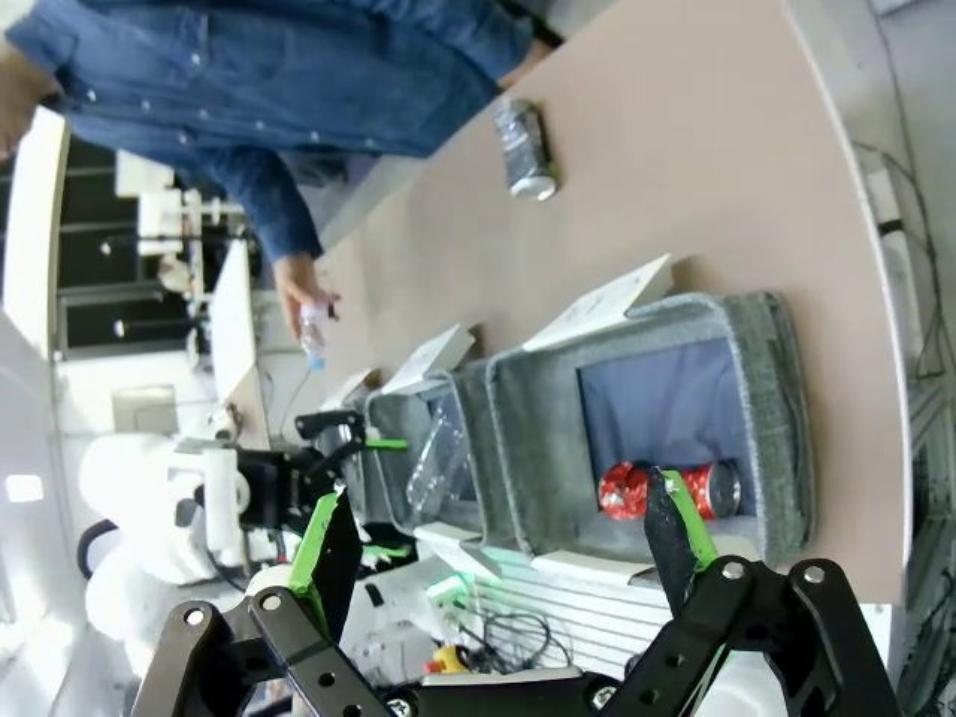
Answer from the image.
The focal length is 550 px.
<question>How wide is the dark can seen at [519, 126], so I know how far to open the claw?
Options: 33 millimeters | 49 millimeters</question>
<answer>49 millimeters</answer>
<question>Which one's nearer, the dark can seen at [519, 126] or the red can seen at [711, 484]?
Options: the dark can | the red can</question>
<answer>the red can</answer>
